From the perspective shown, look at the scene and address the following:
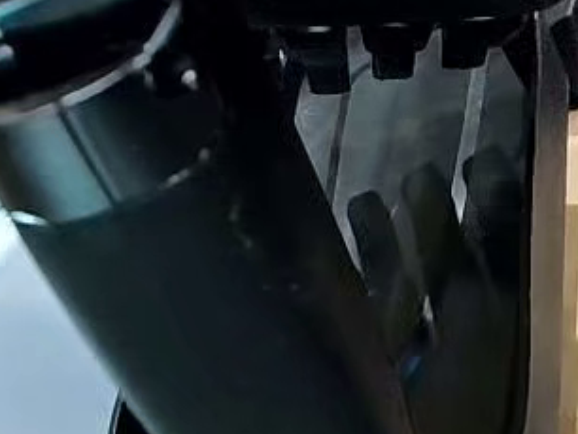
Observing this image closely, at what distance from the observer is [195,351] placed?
0.06 meters

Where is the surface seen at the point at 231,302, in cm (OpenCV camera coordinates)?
(-0.6, 0.8, 5.6)

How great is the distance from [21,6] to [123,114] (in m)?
0.01

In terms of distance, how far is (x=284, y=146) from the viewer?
61mm

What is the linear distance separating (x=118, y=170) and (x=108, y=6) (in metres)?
0.01

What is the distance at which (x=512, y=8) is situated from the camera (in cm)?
6.5

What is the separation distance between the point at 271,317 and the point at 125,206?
0.02m

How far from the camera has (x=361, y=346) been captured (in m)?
0.07

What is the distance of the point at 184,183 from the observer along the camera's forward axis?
2.02 inches

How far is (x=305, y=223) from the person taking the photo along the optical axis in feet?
0.20

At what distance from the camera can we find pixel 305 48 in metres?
0.12

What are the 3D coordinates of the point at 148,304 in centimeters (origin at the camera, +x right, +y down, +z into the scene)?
(-1.3, 0.8, 5.5)

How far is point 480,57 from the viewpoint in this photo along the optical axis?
0.12 meters

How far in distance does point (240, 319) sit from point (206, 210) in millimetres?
12

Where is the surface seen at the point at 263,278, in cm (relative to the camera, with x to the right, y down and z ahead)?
(-0.2, 0.6, 5.7)

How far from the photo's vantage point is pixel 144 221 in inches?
2.03
